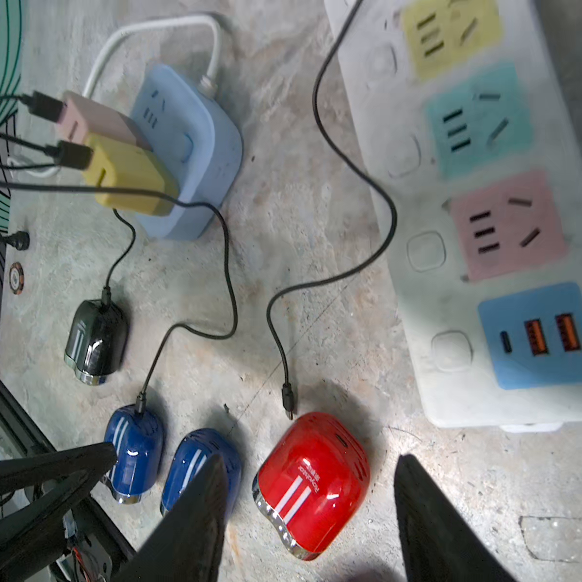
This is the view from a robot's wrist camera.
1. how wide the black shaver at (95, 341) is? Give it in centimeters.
Just about 5.0 centimeters.
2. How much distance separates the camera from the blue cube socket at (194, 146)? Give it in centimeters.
Around 21.4 centimeters.
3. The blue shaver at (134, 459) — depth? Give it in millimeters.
Roughly 270 millimeters from the viewpoint.
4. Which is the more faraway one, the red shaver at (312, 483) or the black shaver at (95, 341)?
The black shaver, I'd say.
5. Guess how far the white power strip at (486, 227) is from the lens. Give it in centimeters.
Estimated at 13.2 centimeters.
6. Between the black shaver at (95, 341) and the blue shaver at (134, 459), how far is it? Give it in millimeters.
Around 101 millimeters, point to point.
